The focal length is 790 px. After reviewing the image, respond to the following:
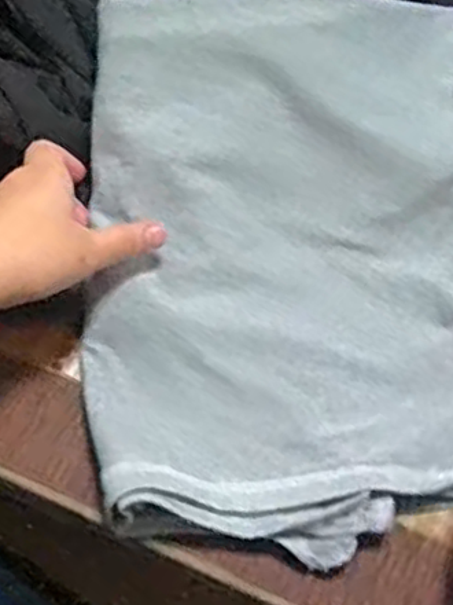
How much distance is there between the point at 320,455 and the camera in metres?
0.46

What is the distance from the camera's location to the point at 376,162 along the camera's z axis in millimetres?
512

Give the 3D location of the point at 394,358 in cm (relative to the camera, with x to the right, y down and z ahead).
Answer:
(10.5, 3.4, 50.6)

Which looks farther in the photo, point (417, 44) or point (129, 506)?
point (417, 44)

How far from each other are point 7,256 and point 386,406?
238 mm

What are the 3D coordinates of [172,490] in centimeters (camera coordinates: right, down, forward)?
(-2.8, 9.7, 42.9)

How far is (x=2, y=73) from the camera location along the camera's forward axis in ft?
1.69

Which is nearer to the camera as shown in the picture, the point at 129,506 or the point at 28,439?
the point at 129,506

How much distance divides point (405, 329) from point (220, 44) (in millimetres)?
217

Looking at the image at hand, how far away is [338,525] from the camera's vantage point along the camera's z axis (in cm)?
44.2

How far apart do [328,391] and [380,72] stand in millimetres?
211

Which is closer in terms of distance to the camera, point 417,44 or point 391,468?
point 391,468

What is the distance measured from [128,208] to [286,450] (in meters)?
0.18

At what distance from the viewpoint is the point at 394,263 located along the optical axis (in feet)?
1.71

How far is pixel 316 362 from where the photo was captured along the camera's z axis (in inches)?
19.55

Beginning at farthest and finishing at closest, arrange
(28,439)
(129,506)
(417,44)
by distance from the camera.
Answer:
(417,44)
(28,439)
(129,506)

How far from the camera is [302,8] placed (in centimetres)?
49.8

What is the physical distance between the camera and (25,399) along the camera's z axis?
482mm

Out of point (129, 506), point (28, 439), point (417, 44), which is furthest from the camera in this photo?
point (417, 44)

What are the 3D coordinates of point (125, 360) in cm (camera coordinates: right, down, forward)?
(-6.0, 3.4, 48.2)

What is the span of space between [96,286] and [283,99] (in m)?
0.17

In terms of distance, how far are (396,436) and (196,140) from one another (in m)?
0.22

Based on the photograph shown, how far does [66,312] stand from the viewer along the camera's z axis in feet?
1.67
